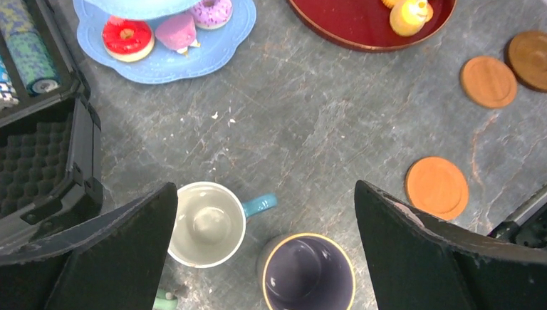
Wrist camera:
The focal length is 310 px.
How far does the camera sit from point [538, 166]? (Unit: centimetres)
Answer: About 46.2 cm from the camera.
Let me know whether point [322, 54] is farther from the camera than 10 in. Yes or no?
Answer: yes
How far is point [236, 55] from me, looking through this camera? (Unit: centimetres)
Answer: It's roughly 45.9 cm from the lens.
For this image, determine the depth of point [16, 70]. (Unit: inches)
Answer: It's 14.3 in away.
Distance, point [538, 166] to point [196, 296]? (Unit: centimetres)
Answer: Around 52.0 cm.
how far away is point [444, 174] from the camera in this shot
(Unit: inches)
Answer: Roughly 17.2 in.
